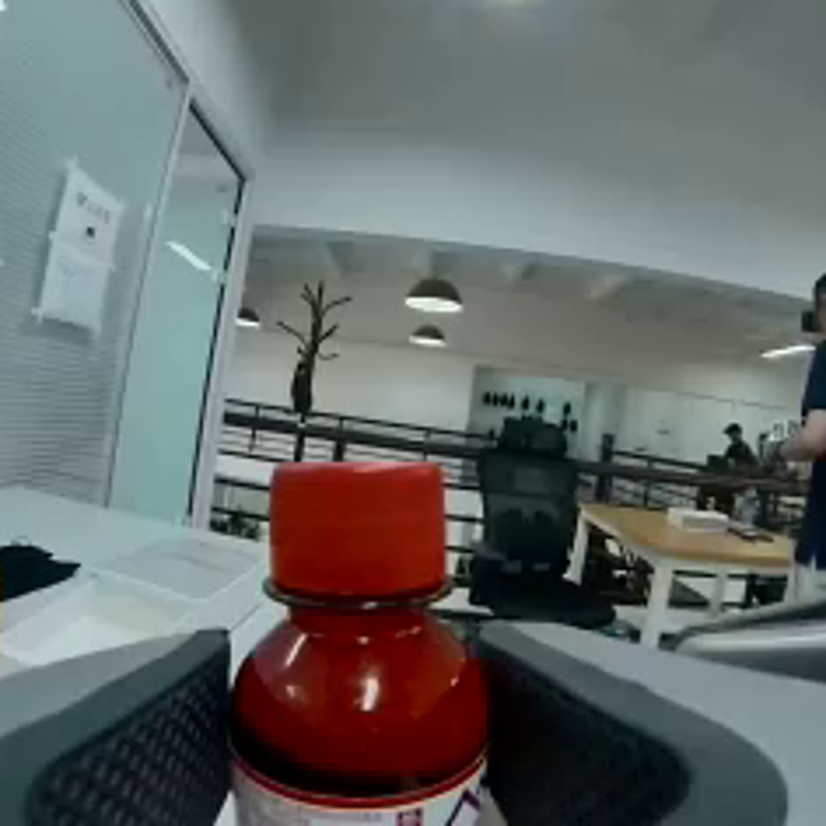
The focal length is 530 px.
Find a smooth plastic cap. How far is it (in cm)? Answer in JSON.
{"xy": [362, 526], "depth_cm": 7.7}
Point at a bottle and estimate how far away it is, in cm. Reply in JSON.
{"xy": [362, 764], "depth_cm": 7.0}
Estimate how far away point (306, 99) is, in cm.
303.0
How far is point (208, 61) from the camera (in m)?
2.110
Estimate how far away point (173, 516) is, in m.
2.572
